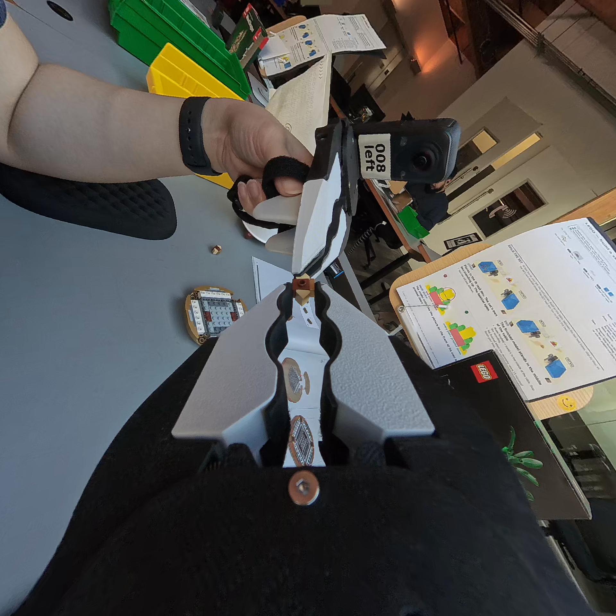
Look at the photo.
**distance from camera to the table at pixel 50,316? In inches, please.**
Somewhere near 9.9 inches.

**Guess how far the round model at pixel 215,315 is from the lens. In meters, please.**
Somewhere near 0.366 meters.

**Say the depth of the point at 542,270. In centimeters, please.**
Roughly 48.8 centimeters.

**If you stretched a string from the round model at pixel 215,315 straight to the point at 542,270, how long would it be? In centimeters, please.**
The distance is about 59.2 centimeters.

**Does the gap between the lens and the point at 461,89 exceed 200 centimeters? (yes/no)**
yes

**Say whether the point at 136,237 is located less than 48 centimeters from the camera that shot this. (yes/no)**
yes

